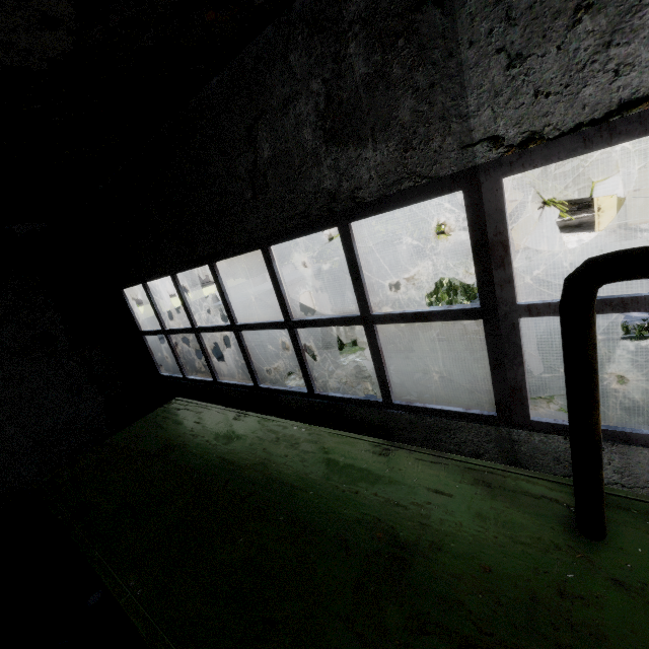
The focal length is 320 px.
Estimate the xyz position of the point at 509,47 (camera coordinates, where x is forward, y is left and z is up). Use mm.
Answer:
(2203, -1256, 1883)

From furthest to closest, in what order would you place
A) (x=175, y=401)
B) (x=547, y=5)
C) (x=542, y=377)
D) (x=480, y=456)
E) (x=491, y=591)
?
(x=542, y=377)
(x=175, y=401)
(x=480, y=456)
(x=547, y=5)
(x=491, y=591)

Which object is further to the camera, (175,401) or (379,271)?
(379,271)

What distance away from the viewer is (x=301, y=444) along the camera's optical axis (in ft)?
10.9

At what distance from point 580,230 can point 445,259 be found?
8.40m

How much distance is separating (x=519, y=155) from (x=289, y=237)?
2.49m

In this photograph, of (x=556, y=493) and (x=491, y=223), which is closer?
(x=556, y=493)

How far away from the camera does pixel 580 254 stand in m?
17.7

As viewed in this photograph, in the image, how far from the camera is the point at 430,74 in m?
2.52

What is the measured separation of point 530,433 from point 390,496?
1.70 meters

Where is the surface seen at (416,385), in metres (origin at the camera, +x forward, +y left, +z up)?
(9.65, -2.73, -1.82)

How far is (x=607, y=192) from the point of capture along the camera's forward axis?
18.6 m

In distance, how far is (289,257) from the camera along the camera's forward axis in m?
20.5

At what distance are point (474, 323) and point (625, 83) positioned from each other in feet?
38.2

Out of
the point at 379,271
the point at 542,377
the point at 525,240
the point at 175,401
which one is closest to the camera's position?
the point at 175,401

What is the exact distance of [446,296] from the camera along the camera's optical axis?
1664cm

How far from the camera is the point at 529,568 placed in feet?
5.68

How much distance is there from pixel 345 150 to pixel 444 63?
3.39ft

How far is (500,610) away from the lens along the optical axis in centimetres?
160

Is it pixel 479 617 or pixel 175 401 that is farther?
pixel 175 401

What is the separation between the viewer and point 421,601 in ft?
5.66

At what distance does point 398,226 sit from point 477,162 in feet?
17.8

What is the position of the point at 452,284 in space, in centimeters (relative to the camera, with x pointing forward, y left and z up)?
(1908, -754, 235)
